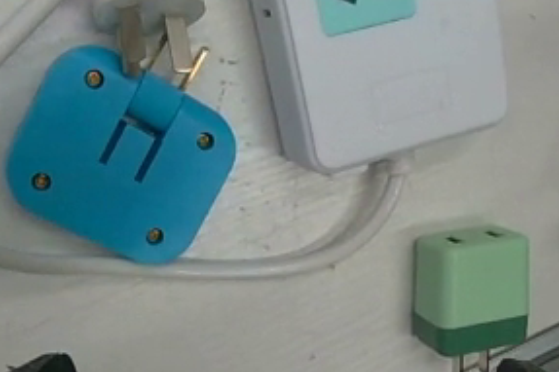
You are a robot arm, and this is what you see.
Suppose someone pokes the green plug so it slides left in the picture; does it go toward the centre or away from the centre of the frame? toward the centre
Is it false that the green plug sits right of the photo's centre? no
